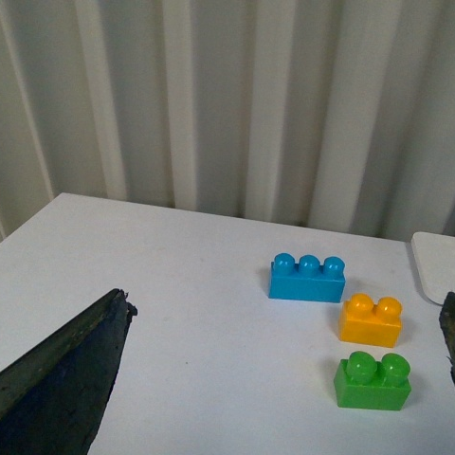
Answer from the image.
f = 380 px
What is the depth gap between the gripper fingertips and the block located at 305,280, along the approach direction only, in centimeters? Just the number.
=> 31.3
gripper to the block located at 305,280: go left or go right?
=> right
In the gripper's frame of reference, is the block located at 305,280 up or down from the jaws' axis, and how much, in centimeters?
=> down: 23.0
